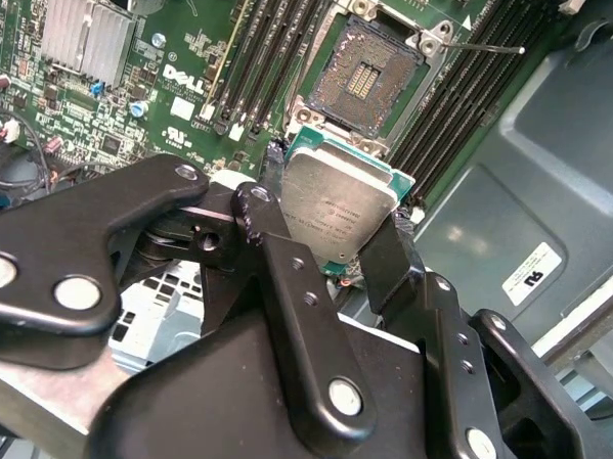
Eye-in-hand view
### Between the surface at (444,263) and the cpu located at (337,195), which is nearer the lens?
the cpu located at (337,195)

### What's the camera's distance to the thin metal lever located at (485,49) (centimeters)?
24 cm

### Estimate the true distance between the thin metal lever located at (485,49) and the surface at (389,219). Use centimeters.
16 cm

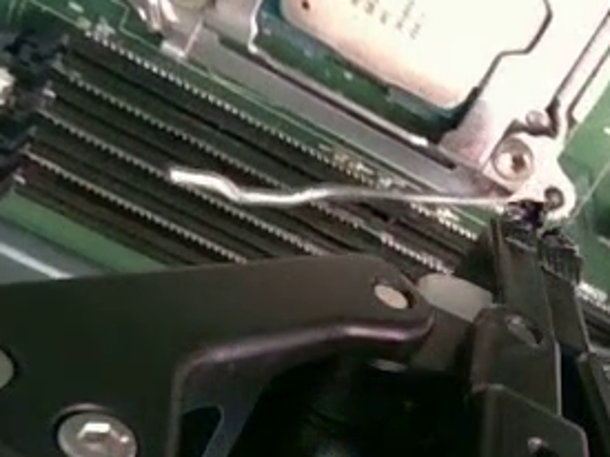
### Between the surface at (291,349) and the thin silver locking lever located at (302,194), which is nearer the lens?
the surface at (291,349)

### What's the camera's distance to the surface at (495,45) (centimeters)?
16 cm

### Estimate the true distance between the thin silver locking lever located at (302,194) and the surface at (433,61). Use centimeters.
4 cm

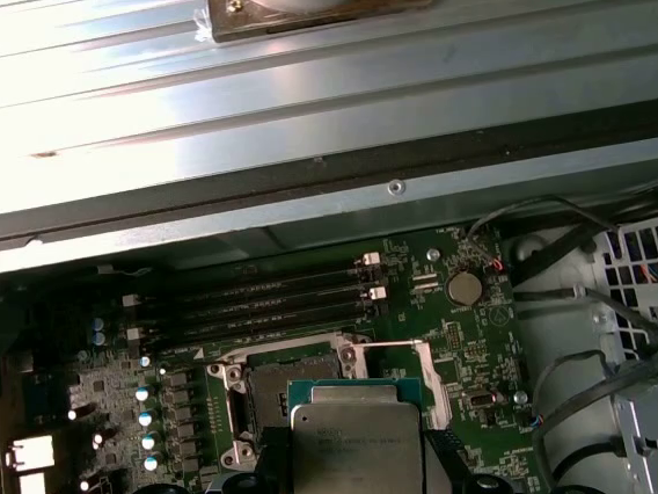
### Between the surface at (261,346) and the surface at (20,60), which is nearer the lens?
the surface at (261,346)

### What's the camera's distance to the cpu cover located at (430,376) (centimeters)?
28 cm

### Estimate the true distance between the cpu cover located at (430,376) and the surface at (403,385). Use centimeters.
14 cm

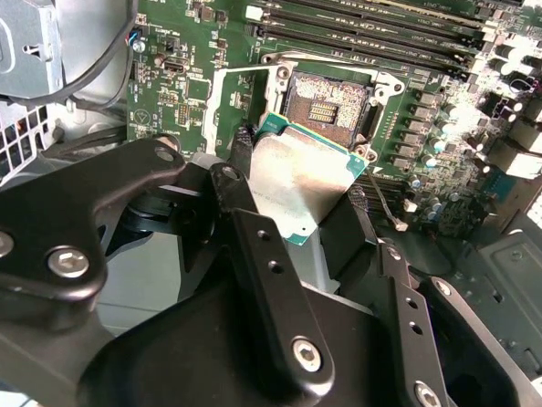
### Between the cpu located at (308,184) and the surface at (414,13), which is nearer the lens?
the cpu located at (308,184)

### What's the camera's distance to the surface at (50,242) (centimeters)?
7 cm

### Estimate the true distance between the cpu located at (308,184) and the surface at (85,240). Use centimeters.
9 cm

